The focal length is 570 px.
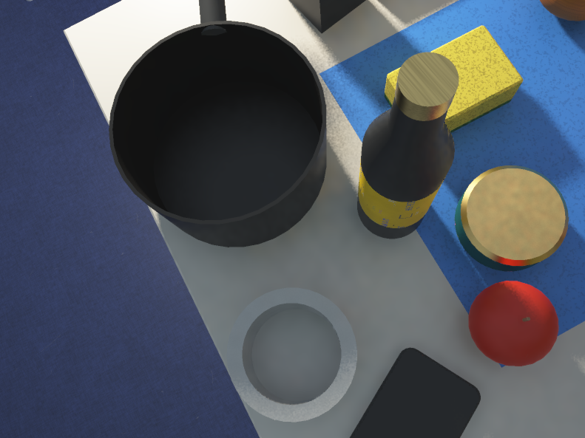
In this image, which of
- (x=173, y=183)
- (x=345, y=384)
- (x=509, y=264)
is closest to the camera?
(x=345, y=384)

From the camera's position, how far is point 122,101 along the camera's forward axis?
0.458 metres

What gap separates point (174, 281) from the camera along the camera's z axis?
4.138 ft

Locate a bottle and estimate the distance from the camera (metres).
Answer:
(408,148), 0.332 metres

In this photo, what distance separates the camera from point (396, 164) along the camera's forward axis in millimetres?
347

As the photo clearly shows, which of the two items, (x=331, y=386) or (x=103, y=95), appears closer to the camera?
(x=331, y=386)

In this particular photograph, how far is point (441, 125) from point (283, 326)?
0.798 ft

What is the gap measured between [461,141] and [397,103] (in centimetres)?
23.9

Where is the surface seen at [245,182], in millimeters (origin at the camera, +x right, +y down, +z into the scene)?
(-43, -33, 520)

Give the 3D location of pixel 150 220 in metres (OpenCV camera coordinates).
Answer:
(-0.325, 0.003, 1.302)

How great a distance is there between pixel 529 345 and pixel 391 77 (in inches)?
9.62

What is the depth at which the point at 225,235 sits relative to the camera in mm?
460

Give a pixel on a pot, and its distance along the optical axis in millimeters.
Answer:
[222,130], 535 millimeters

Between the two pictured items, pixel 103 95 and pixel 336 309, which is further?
pixel 103 95

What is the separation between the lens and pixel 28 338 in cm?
125.7

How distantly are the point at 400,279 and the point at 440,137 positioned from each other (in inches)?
7.30

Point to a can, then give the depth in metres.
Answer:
[511, 218], 0.459 metres

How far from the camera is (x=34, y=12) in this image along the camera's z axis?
147.4 cm

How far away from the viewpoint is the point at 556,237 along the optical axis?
45.2 centimetres

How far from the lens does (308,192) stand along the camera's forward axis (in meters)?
0.461
